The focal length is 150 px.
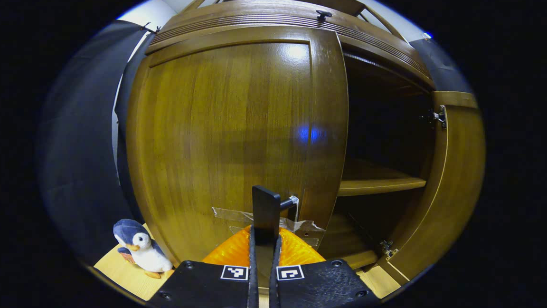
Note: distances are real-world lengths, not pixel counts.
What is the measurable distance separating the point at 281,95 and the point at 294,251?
142 mm

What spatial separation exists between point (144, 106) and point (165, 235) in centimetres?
22.6

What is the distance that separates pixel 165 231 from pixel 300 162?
240 mm

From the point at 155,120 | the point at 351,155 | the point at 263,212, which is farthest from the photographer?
the point at 351,155

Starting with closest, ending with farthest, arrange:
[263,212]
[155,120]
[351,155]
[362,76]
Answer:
[263,212] < [155,120] < [362,76] < [351,155]

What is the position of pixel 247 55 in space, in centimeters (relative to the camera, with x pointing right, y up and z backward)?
(-2.3, 10.8, -11.5)

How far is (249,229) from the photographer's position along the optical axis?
0.124 m

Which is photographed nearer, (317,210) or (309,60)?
(309,60)

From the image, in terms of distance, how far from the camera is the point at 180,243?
170 millimetres

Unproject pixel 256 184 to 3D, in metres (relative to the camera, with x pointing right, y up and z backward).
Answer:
(-0.016, -0.033, -0.140)

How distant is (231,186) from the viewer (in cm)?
14.3

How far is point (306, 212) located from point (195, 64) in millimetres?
213

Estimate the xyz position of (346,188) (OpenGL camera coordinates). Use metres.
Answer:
(0.092, -0.048, -0.169)

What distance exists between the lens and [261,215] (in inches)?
4.52

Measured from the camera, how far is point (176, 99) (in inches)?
5.10

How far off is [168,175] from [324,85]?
0.650 ft

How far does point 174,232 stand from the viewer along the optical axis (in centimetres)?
16.6

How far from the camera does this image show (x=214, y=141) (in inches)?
5.30

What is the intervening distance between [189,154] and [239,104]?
77 mm

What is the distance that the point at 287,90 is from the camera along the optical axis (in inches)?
4.80

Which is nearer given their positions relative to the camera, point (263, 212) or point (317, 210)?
point (263, 212)

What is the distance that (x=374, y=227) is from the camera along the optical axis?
0.321m

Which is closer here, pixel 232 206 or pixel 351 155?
pixel 232 206
